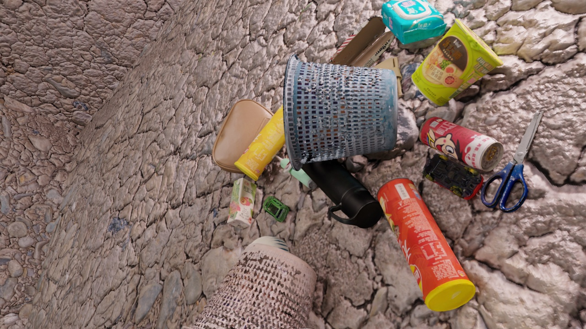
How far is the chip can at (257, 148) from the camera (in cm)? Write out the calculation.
Opposite edges: (282, 107), (235, 166)
Actual span across the view ≈ 19.2 cm
Apparent span = √((282 - 235)² + (166 - 107)²) = 75 px
Focal length ≈ 420 px
Depth = focal length · actual span / apparent span = 420 · 19.2 / 75 = 107.5 cm
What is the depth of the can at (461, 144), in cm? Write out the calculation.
Opposite edges: (420, 129), (501, 159)
Actual span across the view ≈ 14.2 cm
Apparent span = √((501 - 420)² + (159 - 129)²) = 86 px
Depth = focal length · actual span / apparent span = 420 · 14.2 / 86 = 69.3 cm
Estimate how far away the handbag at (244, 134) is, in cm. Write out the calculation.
Opposite edges: (257, 102), (221, 169)
Actual span across the view ≈ 20.7 cm
Apparent span = √((257 - 221)² + (169 - 102)²) = 76 px
Depth = focal length · actual span / apparent span = 420 · 20.7 / 76 = 114.4 cm
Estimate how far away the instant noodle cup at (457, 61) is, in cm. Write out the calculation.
Opposite edges: (481, 39), (427, 98)
Actual span across the view ≈ 14.2 cm
Apparent span = √((481 - 427)² + (98 - 39)²) = 80 px
Depth = focal length · actual span / apparent span = 420 · 14.2 / 80 = 74.5 cm
